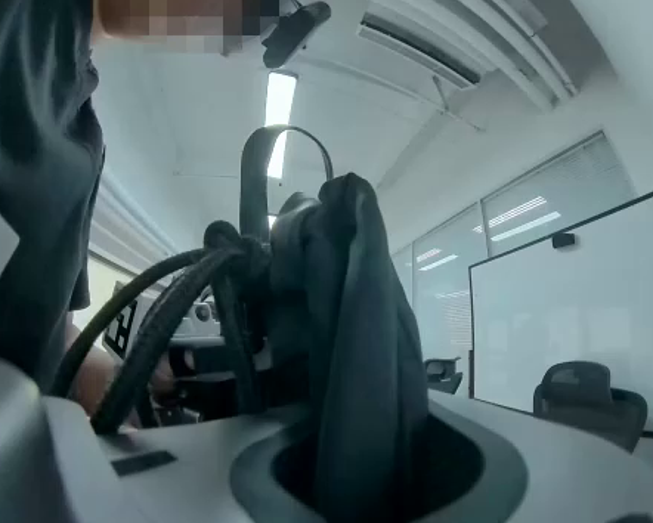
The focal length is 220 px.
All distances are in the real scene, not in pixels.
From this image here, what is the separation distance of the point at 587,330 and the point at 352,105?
259.1 cm

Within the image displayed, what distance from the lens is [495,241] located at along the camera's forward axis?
1414 mm

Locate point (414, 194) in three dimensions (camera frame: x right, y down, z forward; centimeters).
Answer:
(108.6, -88.0, 264.5)

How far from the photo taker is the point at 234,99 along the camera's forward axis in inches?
79.90

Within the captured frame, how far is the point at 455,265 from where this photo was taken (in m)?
1.834

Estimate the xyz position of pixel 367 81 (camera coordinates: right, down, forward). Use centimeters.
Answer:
(29.0, -169.3, 179.4)

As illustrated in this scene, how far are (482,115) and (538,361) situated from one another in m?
2.113

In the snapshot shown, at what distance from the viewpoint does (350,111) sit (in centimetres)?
213.4

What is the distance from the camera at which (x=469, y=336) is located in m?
1.541

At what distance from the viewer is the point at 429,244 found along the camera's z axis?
7.500 ft

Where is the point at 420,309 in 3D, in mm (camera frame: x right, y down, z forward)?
(1036, 538, 2299)

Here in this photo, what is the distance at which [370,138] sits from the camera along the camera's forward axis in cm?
244.2

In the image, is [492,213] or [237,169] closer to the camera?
[492,213]

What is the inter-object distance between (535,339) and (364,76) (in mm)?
2436

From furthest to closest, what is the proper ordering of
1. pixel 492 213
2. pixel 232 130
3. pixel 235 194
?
1. pixel 235 194
2. pixel 232 130
3. pixel 492 213

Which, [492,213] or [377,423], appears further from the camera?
[492,213]

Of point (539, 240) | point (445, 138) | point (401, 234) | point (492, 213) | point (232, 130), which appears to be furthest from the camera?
point (401, 234)

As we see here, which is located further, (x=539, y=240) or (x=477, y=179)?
(x=477, y=179)

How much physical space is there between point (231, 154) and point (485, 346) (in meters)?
3.366

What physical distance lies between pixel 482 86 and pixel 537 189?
4.354ft

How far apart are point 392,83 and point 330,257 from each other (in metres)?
2.051

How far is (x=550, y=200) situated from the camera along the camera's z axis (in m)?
0.975

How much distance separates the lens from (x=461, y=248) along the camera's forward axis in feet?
5.845
